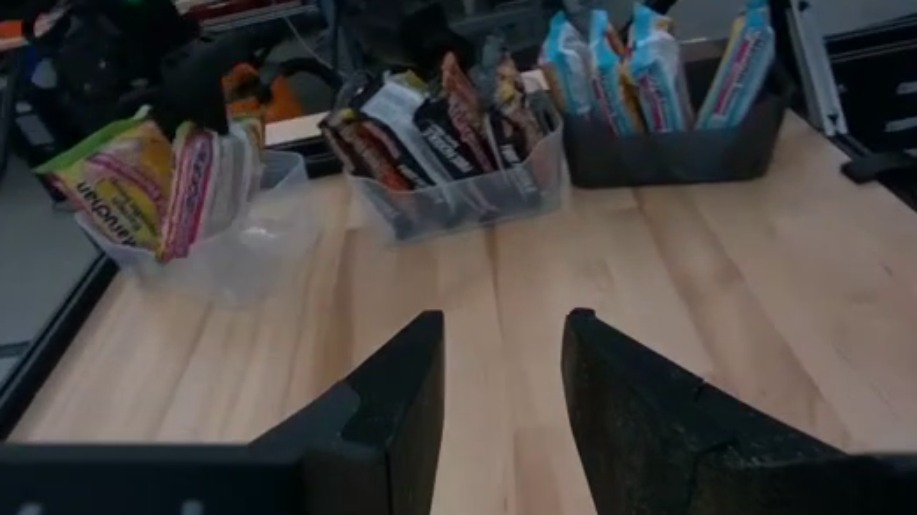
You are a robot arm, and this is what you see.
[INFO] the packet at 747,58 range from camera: 46.2 cm
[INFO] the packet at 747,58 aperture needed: 3.8 cm
